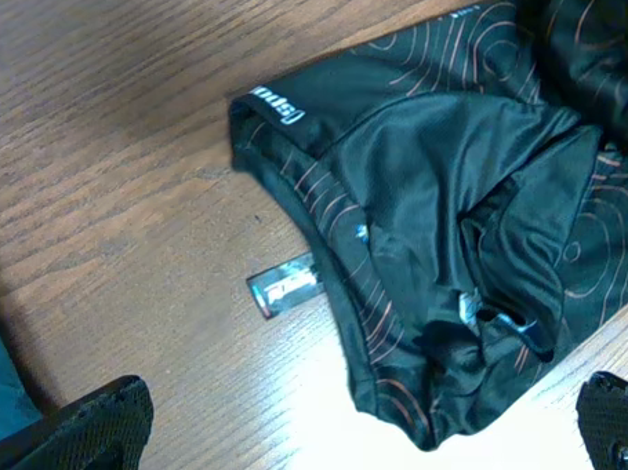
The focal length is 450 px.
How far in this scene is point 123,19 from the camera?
31.2 cm

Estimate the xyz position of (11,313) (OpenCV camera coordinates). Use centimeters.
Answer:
(-18.8, 4.9, 30.2)

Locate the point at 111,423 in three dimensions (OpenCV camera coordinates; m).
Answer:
(-0.036, 0.034, 0.085)

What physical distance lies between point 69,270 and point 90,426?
254mm

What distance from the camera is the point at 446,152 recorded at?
29.9cm

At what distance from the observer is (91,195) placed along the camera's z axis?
307mm

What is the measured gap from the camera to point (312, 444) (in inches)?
12.12

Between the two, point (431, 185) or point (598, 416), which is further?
point (431, 185)

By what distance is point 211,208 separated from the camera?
310mm

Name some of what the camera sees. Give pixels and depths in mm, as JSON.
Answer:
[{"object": "small grey label", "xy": [283, 288], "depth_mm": 310}]

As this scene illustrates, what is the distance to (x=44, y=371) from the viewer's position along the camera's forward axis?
0.30 m

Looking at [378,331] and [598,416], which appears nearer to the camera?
[598,416]

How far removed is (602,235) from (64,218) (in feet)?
1.24

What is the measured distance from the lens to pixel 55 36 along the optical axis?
0.31 meters

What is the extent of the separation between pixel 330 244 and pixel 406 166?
75 mm

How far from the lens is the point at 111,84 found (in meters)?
0.31

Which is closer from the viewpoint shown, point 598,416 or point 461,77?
point 598,416

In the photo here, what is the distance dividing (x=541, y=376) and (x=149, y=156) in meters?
0.32
